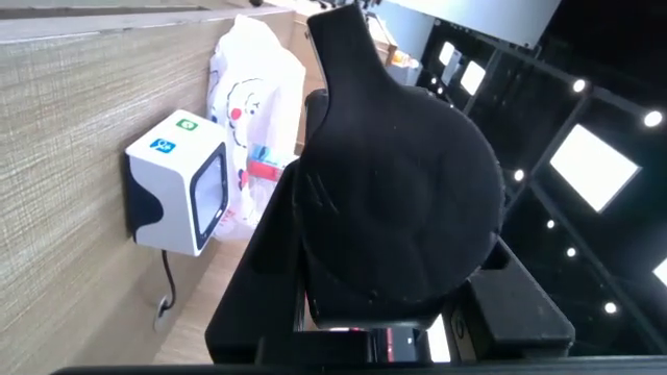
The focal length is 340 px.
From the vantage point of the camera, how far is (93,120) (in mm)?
231

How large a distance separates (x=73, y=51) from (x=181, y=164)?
0.11 m

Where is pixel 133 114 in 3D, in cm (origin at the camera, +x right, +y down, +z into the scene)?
(-16.3, -5.9, 27.7)

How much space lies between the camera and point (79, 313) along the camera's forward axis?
0.923ft

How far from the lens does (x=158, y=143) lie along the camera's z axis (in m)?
0.29

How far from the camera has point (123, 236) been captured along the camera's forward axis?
12.44 inches

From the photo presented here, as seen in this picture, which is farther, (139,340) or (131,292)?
(139,340)

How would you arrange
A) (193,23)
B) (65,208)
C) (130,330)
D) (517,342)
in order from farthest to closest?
(130,330) > (193,23) > (65,208) > (517,342)

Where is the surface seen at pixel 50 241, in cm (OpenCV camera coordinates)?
(-18.8, 3.7, 22.3)

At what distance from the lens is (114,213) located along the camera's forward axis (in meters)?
0.29

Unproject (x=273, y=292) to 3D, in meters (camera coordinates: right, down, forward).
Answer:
(-0.014, 0.024, 0.077)

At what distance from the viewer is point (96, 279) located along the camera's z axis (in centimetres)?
29.2

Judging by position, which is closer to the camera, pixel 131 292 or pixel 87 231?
pixel 87 231

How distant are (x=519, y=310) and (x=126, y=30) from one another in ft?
0.93

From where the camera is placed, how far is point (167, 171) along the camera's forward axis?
0.28m

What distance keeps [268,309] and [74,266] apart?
0.26 metres

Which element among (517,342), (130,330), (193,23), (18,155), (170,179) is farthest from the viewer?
(130,330)

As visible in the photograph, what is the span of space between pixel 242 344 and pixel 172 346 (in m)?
0.56

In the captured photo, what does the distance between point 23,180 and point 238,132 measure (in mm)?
227

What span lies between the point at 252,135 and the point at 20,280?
411mm

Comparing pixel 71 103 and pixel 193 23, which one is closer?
pixel 71 103

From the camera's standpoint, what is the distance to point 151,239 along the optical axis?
1.053 feet

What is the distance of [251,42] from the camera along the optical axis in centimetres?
42.7
